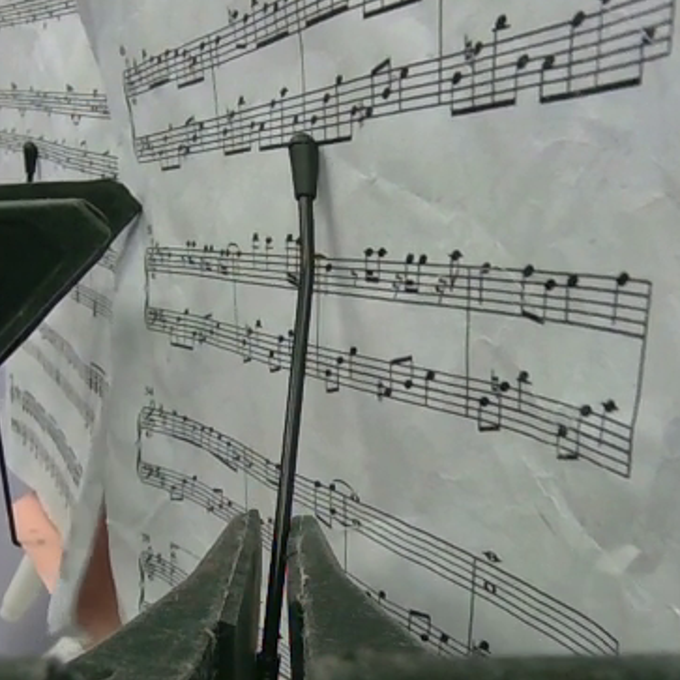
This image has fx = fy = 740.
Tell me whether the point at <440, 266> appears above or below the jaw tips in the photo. Above.
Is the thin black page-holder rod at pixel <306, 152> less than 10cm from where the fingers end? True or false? True.
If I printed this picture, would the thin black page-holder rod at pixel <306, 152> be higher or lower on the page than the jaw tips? Higher.
